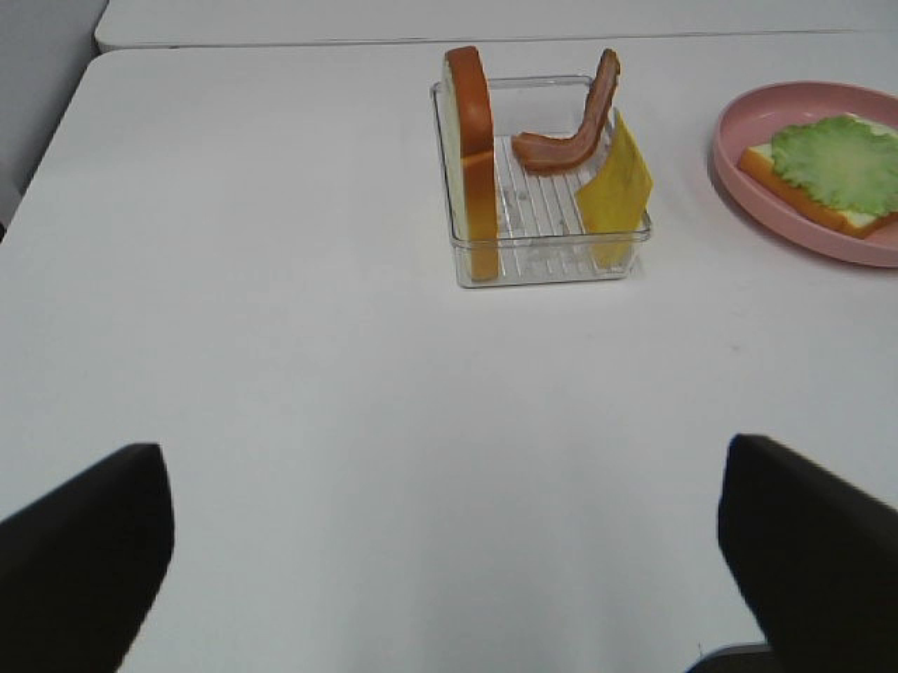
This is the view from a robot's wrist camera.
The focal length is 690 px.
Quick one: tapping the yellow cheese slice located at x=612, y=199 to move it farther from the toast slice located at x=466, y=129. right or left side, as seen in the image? left
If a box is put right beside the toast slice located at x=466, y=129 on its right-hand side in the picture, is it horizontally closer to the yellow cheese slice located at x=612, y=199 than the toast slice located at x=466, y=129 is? yes
